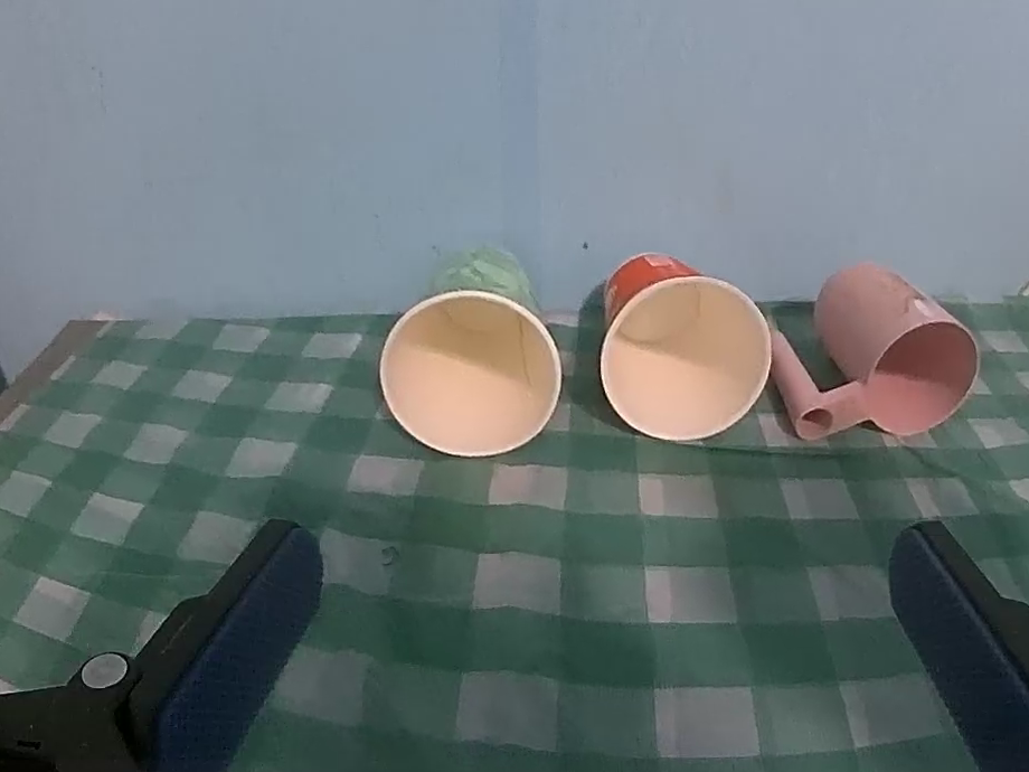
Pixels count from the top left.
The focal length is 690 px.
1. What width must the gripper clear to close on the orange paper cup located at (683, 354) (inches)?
3.5 inches.
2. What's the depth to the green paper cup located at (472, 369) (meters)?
0.370 meters.
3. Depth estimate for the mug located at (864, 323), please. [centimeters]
36.8 centimeters.
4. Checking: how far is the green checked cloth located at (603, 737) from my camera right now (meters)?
0.205 meters.
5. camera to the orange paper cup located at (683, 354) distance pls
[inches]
14.7 inches.
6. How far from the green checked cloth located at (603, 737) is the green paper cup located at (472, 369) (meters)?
0.214 meters.
